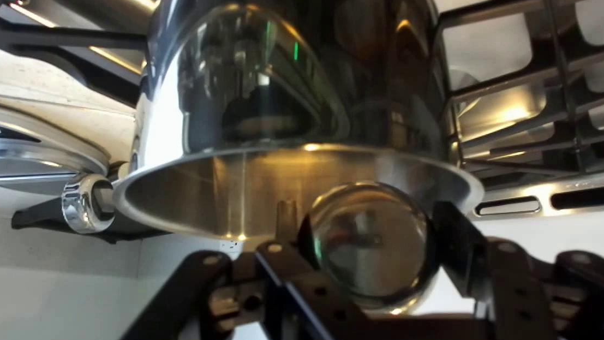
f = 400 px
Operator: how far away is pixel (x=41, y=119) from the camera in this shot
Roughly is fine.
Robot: about 41 centimeters
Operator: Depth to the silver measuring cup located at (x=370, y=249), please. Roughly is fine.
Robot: about 15 centimeters
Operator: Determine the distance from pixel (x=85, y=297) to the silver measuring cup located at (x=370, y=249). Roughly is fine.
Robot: about 92 centimeters
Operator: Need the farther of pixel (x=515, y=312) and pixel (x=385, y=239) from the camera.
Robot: pixel (x=385, y=239)
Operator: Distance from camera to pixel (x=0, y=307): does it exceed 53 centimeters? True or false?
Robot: true
